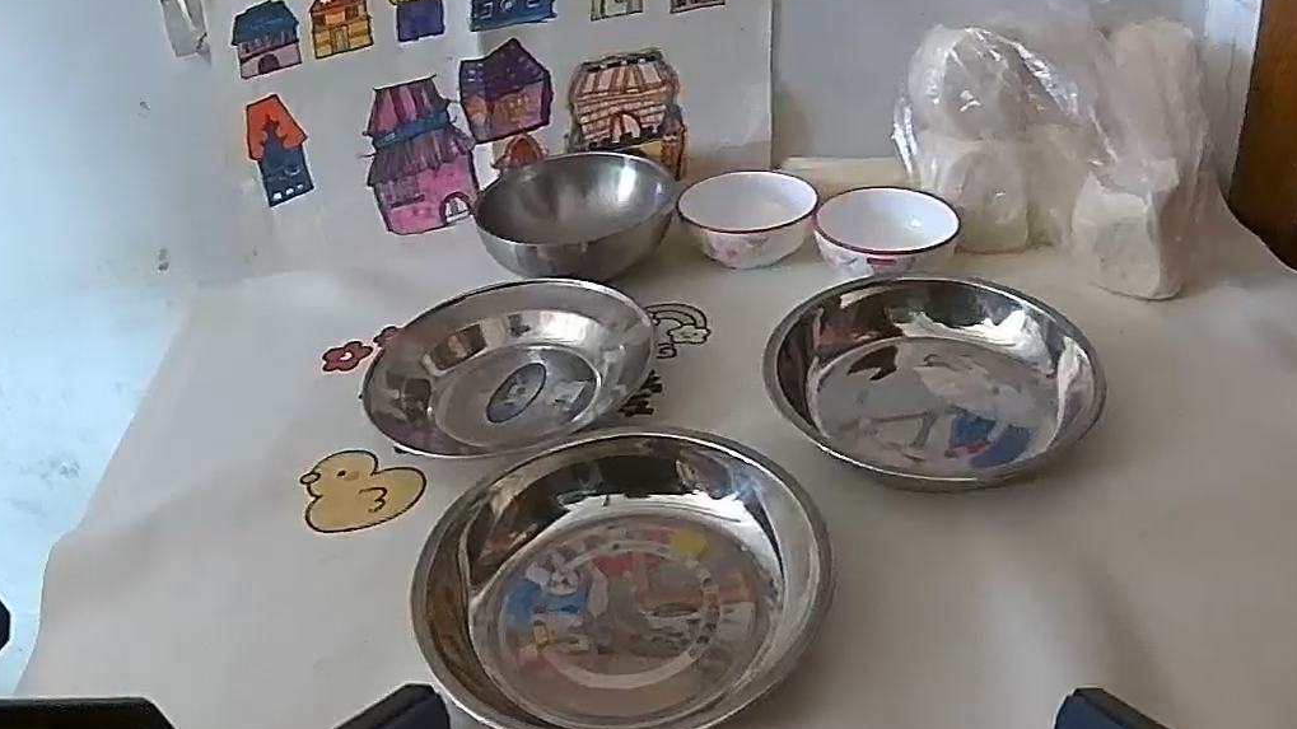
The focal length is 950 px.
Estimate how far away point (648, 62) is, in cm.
58.2
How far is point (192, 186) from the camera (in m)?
0.568
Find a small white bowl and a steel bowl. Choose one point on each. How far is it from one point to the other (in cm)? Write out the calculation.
Small white bowl: pixel (743, 218), depth: about 59.8 cm
Steel bowl: pixel (616, 592), depth: about 38.8 cm
Difference in the image plane: about 21.9 cm
Depth difference = 59.8 - 38.8 = 21.0 cm
Straight-line distance = sqrt(difference in the image plane^2 + depth difference^2) = sqrt(21.9^2 + 21.0^2) = 30.3 cm
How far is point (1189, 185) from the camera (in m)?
0.502
